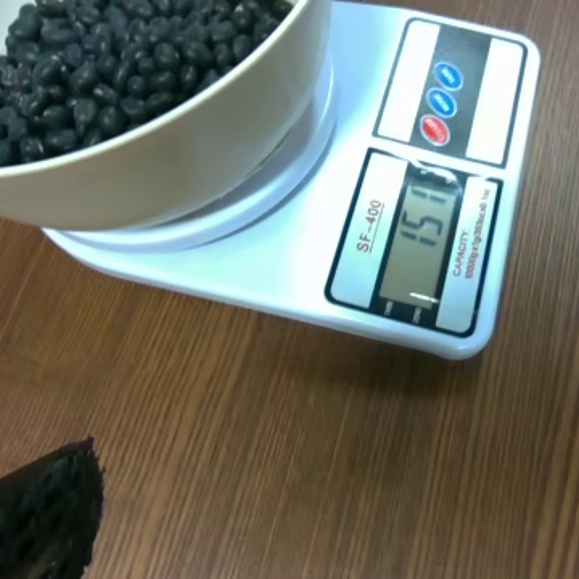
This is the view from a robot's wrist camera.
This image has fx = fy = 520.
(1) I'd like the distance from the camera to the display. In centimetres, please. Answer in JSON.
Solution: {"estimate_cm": 19.9}
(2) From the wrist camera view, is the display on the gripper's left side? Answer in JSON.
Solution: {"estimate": false}
